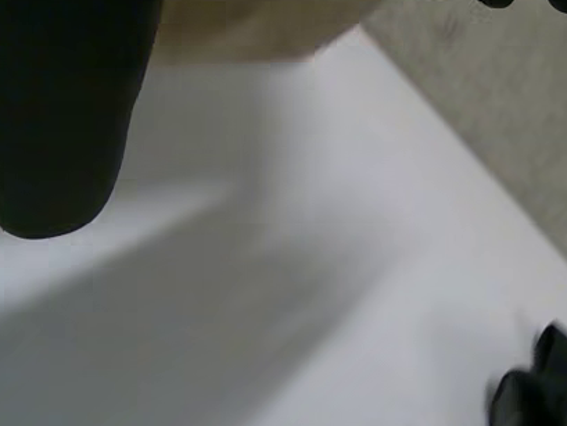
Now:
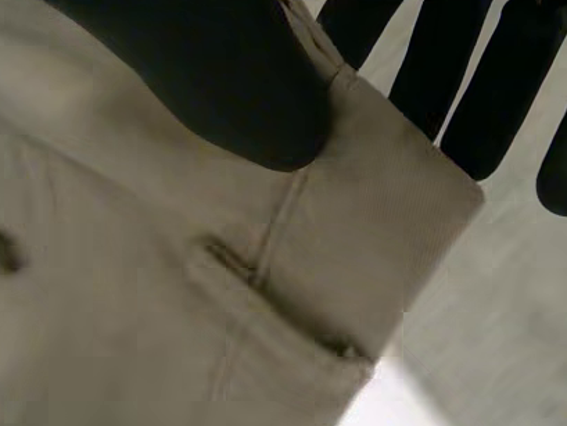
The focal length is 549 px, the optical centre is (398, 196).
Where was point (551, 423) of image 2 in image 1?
out of view
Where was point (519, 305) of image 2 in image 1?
[566, 46]
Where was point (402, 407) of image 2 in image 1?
[447, 154]
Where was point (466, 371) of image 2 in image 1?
[510, 118]
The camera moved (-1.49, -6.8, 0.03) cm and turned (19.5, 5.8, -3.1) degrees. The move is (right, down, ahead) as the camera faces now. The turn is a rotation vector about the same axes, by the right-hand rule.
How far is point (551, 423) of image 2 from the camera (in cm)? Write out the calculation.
In image 1: out of view, so can't triangulate
Estimated depth ≈ 59.6 cm
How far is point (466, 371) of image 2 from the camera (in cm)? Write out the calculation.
In image 1: (510, 118)
Lens distortion: small
Corrected for the turn = (510, 118) rotated by (-19.5, -5.8, 3.1) degrees = (452, 311)
Shift in y = 311 − 371 = -60 px
Pixels from centre = 311 − 196 = 115 px
Depth = (focal length × move down − pixels from centre × move ahead) / shift = (549 × (-6.8) − 115 × 0.03) / (-60) = (-3733.2 − 3.45) / (-60) = -3736.65 / (-60) = 62.3 cm
